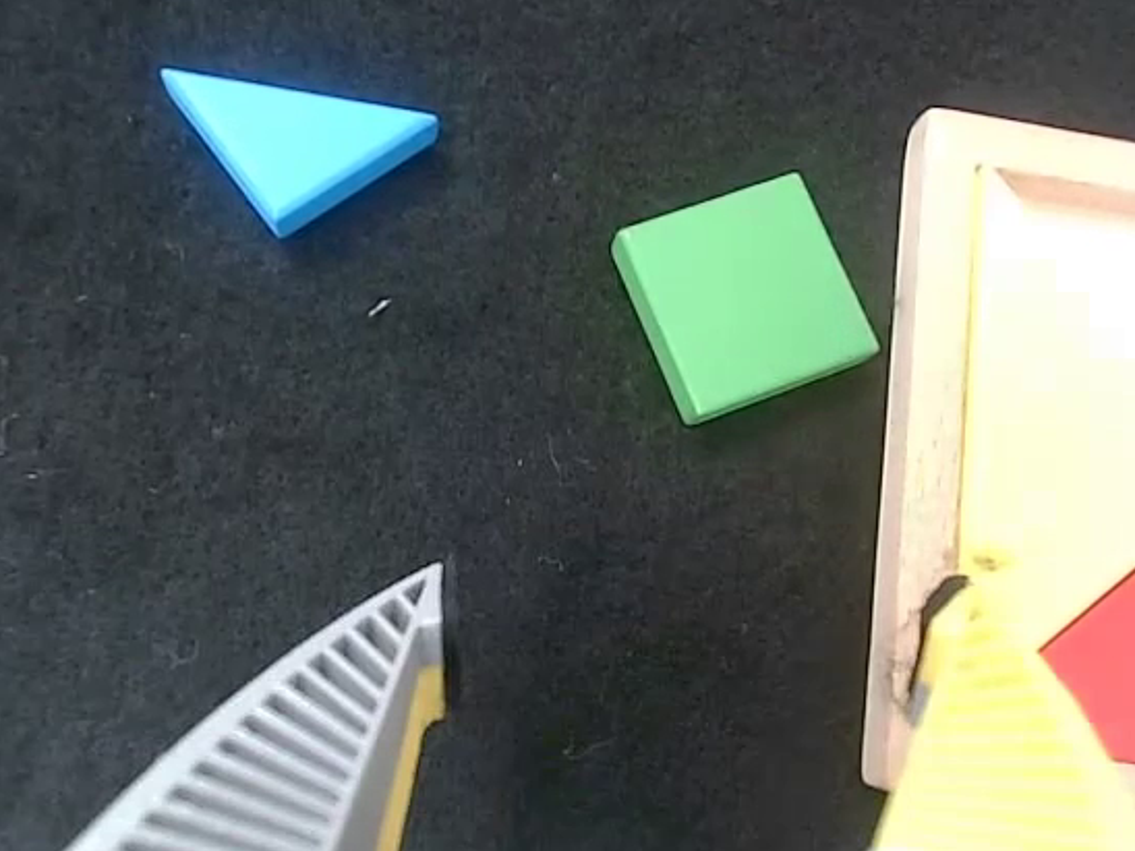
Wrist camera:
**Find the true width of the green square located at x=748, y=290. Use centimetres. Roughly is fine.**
4 centimetres

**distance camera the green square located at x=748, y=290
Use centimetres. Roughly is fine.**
16 centimetres

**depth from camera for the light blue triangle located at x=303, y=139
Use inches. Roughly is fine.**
6 inches

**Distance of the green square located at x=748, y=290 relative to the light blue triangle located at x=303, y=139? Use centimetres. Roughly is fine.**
8 centimetres

